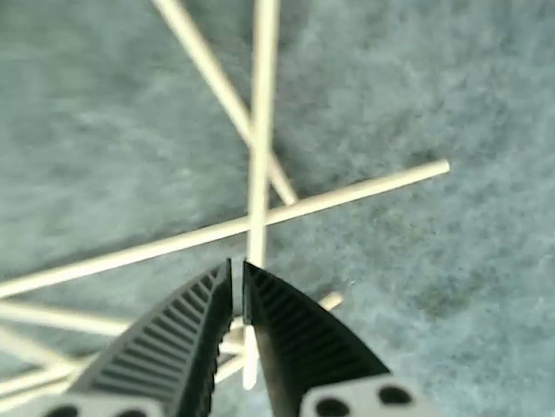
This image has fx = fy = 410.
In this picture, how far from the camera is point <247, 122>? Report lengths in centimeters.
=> Approximately 14.7cm.
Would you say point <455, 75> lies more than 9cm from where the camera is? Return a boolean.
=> True
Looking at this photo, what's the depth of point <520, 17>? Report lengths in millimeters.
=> 129mm, roughly.
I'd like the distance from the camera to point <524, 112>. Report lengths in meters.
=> That's 0.143m.
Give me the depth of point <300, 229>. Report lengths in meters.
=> Around 0.167m.
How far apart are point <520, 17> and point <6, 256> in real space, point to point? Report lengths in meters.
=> Approximately 0.215m.
